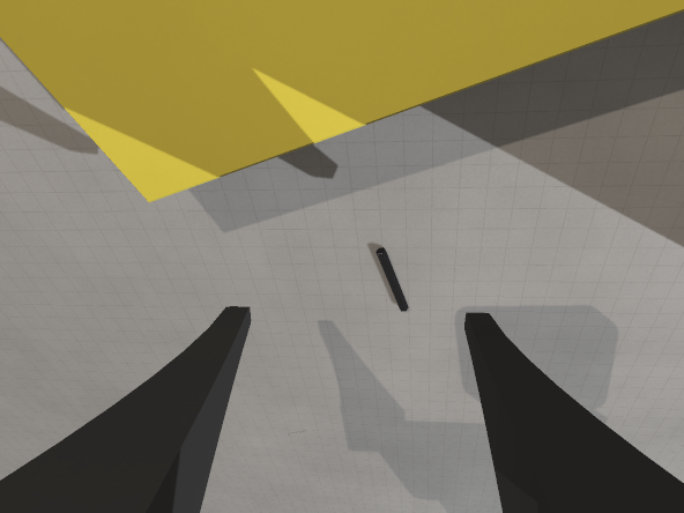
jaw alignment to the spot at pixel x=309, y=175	1.5 cm to the left and 2.8 cm up
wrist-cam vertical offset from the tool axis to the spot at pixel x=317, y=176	2.8 cm up
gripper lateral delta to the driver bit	1.1 cm to the right
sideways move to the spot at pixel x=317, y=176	1.3 cm to the left
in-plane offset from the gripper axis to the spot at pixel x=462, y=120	2.8 cm to the right and 4.6 cm up
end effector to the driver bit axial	3.7 cm
